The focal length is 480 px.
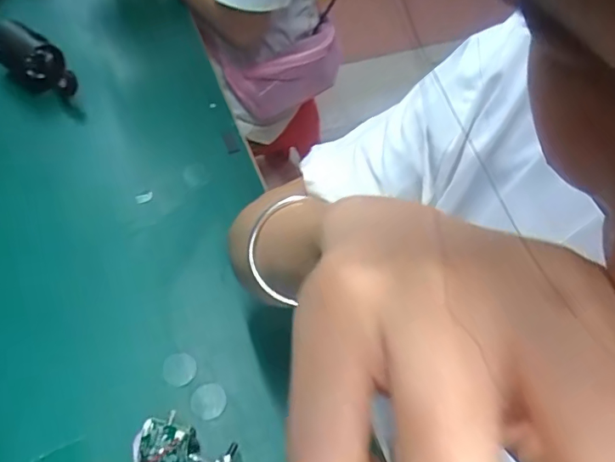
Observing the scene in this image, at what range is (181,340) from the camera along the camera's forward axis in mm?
434

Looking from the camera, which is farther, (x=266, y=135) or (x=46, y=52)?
(x=266, y=135)

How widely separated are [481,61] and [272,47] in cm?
57.9

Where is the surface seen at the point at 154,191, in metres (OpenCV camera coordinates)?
(-0.162, -0.042, 0.513)

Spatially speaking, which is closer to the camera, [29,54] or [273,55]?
[29,54]

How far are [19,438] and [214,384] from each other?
0.557 ft

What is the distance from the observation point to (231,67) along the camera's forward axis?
81.9cm

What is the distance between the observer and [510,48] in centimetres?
24.9

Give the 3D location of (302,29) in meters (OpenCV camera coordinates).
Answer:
(-0.008, -0.347, 0.834)

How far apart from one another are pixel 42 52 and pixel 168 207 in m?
0.247

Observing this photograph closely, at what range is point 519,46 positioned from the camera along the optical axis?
0.812 feet

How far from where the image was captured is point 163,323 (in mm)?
444

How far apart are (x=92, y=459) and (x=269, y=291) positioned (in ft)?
0.951

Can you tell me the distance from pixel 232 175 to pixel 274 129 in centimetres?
39.7

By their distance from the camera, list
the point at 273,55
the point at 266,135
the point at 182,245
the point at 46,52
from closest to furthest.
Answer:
1. the point at 182,245
2. the point at 46,52
3. the point at 273,55
4. the point at 266,135

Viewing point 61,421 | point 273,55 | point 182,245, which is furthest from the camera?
point 273,55

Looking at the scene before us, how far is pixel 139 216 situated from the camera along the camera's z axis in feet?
1.656

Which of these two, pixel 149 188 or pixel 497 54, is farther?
pixel 149 188

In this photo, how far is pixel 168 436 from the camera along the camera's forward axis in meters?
0.369

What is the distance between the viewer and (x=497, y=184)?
0.838ft

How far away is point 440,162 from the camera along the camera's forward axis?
0.270 m

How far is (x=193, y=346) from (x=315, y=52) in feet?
1.852

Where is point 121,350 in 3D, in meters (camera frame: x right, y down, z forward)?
(-0.167, 0.107, 0.436)
